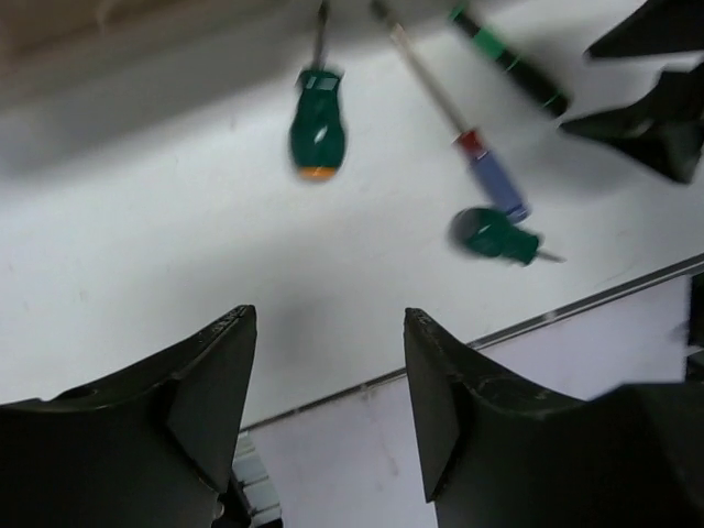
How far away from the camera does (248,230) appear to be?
0.925 feet

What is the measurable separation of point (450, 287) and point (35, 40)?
0.296 m

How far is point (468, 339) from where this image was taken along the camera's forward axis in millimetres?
339

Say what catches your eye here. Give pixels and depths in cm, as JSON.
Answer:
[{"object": "table", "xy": [143, 253], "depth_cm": 27.3}]

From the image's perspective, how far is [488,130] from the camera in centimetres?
29.4

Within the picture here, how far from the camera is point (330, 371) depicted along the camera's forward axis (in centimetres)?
32.4

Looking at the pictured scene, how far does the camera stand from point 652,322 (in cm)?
36.8

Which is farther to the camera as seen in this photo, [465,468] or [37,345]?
[37,345]

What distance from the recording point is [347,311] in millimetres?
312

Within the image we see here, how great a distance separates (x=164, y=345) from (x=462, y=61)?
27.3cm

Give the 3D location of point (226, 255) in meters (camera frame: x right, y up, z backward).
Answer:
(-0.077, 0.008, -0.284)

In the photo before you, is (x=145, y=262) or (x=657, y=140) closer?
(x=657, y=140)

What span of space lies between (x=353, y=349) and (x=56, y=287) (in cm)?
20.1

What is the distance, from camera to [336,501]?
1.177 ft

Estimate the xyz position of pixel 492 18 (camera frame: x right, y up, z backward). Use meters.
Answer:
(0.095, 0.159, -0.273)

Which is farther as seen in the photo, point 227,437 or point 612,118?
point 612,118

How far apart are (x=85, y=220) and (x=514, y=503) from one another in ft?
0.914

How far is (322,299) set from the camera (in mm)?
306
